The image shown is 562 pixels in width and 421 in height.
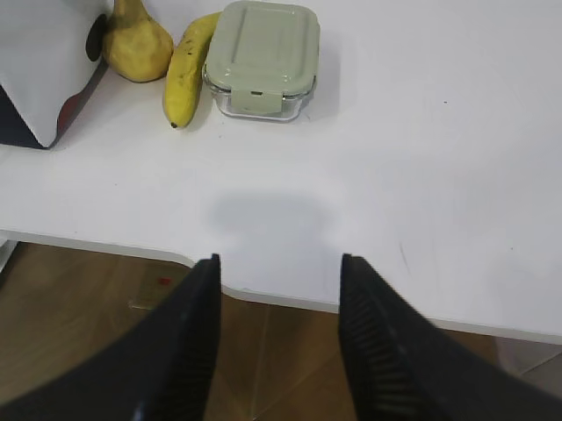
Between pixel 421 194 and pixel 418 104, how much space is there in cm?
12.1

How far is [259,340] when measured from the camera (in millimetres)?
1090

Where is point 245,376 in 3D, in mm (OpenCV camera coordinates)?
(-90, 440, 1043)

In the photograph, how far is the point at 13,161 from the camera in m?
0.393

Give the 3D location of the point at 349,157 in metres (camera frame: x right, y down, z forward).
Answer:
(0.065, -0.036, 0.421)

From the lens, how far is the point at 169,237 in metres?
0.359

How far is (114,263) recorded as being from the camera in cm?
119.9

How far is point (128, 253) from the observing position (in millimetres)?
360

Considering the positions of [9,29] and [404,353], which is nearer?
[404,353]

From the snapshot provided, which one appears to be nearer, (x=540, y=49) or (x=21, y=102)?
(x=21, y=102)

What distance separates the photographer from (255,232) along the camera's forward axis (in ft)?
1.201

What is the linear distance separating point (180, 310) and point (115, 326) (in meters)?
1.133

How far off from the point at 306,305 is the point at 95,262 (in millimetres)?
1014

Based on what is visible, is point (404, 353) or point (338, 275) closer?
point (404, 353)

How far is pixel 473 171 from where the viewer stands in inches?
16.45

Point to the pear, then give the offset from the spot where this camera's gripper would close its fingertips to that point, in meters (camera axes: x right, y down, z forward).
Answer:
[137,43], offset (-0.139, -0.172, 0.298)

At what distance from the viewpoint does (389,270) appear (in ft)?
1.158

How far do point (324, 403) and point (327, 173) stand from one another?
793mm
